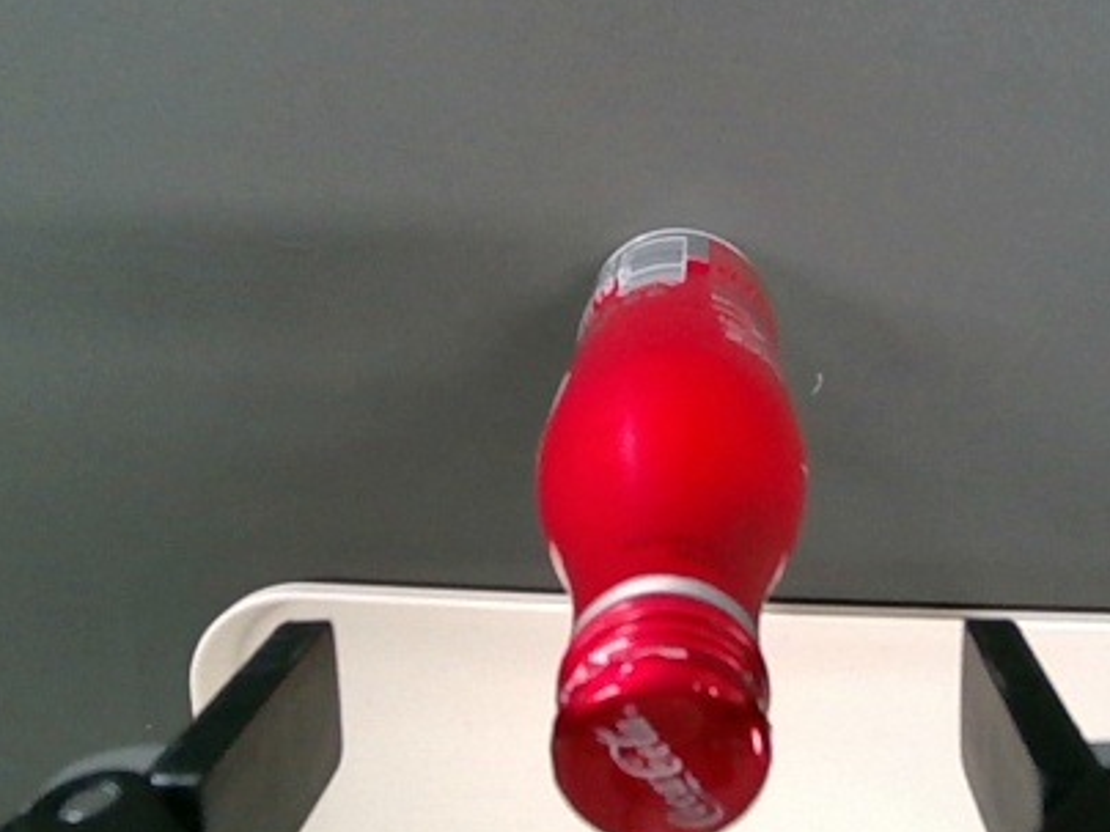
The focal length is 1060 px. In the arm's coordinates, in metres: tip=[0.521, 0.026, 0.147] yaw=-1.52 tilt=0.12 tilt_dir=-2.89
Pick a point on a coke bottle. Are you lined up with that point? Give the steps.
Coke bottle: pixel (671, 451)
Where the gripper would land: (638, 639)
Gap right in the picture ≈ 0.005 m
Gap up in the picture ≈ 0.020 m
Picture right, in the arm's axes = (cos(yaw), sin(yaw)) = (cos(-1.52), sin(-1.52)) = (0.051, -0.999)
Picture up, in the arm's axes = (-sin(yaw), cos(yaw)) = (0.999, 0.051)
Move = gap right × picture right + gap up × picture up = 0.005 × (0.051, -0.999) + 0.020 × (0.999, 0.051) = (0.020, -0.004) m
Target = tip + move = (0.521, 0.026) + (0.020, -0.004) = (0.541, 0.022) m
Length of the move = √(0.020² + (-0.004)²) = 0.02040 m
Lined up (within 0.02 m)? 0.02040 ≥ 0.02, so no
